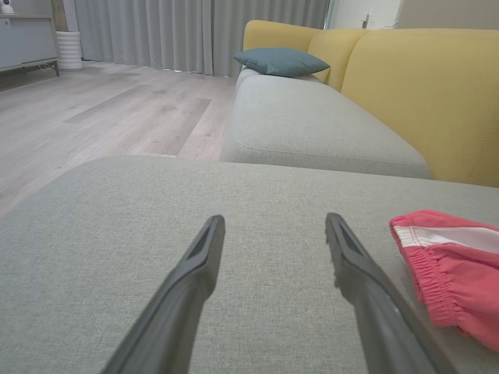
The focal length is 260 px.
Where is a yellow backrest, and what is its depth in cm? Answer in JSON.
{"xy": [491, 96], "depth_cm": 57.3}
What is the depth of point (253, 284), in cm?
22.7
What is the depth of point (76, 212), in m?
0.289
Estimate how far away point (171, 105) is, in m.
1.961
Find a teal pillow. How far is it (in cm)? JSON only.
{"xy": [286, 62], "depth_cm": 155.7}
